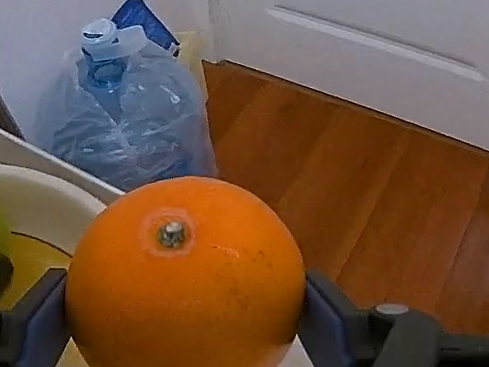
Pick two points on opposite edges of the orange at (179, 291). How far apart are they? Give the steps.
Actual size ≈ 4.9 cm
Endpoints: (69, 267), (297, 317)
Size in the image = sqrt((297 - 69)^2 + (317 - 267)^2) = 233 px
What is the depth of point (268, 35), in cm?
136.1
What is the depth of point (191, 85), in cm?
94.5
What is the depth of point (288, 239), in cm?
12.7
